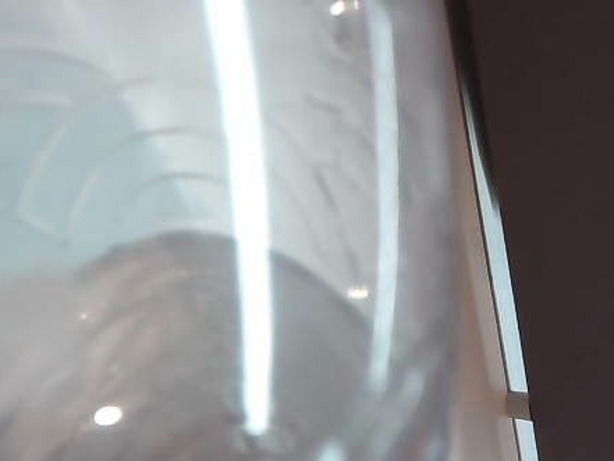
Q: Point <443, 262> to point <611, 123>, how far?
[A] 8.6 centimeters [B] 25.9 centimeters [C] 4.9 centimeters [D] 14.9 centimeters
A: [D]
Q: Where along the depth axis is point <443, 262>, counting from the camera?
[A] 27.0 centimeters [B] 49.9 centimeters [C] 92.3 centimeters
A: [B]
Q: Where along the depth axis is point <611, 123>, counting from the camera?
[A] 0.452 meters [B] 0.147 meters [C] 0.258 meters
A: [A]
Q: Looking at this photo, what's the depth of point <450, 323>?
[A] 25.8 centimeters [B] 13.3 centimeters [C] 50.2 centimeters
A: [C]
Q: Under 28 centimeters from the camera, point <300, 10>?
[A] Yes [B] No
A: [B]
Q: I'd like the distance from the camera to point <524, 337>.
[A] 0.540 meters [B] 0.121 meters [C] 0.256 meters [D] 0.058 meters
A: [A]
